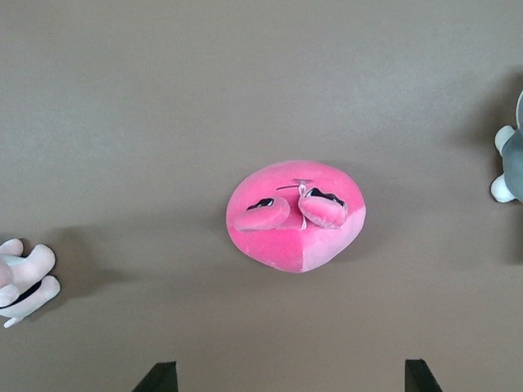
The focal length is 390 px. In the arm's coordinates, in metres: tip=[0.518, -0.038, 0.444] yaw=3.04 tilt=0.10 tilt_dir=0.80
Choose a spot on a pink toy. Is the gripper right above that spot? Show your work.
Pink toy: at (295, 212)
Spot straight below the gripper: (320, 229)
Error right in the picture ≈ -0.028 m
Error up in the picture ≈ 0.019 m
Picture right, in the arm's axes = (cos(yaw), sin(yaw)) = (cos(3.04), sin(3.04)) = (-0.995, 0.101)
Picture up, in the arm's axes = (-sin(yaw), cos(yaw)) = (-0.101, -0.995)
Move = error right × picture right + error up × picture up = -0.028 × (-0.995, 0.101) + 0.019 × (-0.101, -0.995) = (0.026, -0.022) m
New position = tip + move = (0.518, -0.038) + (0.026, -0.022) = (0.544, -0.060) m
Length of the move = √(0.026² + (-0.022)²) = 0.034 m
Lined up (within 0.02 m)? 0.034 ≥ 0.02, so no
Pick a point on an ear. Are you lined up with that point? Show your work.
Ear: at (266, 214)
Spot straight below the gripper: (320, 229)
Error right in the picture ≈ -0.053 m
Error up in the picture ≈ 0.025 m
Picture right, in the arm's axes = (cos(yaw), sin(yaw)) = (cos(3.04), sin(3.04)) = (-0.995, 0.101)
Picture up, in the arm's axes = (-sin(yaw), cos(yaw)) = (-0.101, -0.995)
Move = error right × picture right + error up × picture up = -0.053 × (-0.995, 0.101) + 0.025 × (-0.101, -0.995) = (0.050, -0.030) m
New position = tip + move = (0.518, -0.038) + (0.050, -0.030) = (0.568, -0.068) m
Length of the move = √(0.050² + (-0.030)²) = 0.058 m
Lined up (within 0.02 m)? 0.058 ≥ 0.02, so no
